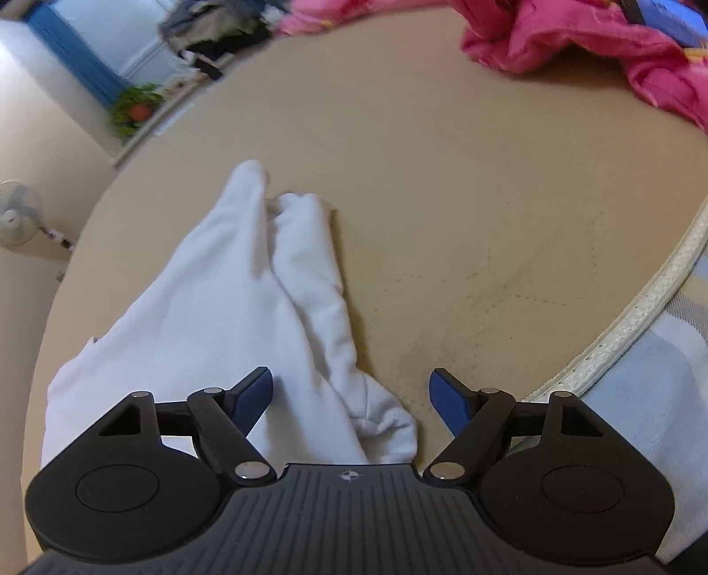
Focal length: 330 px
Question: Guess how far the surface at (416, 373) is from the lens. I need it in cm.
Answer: 15.7 centimetres.

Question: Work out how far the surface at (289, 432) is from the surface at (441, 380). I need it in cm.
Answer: 7.2 centimetres.

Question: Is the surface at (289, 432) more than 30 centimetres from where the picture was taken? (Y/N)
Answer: N.

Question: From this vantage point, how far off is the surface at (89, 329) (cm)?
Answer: 42.2 centimetres.

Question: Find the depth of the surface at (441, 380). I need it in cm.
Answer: 11.6 centimetres.

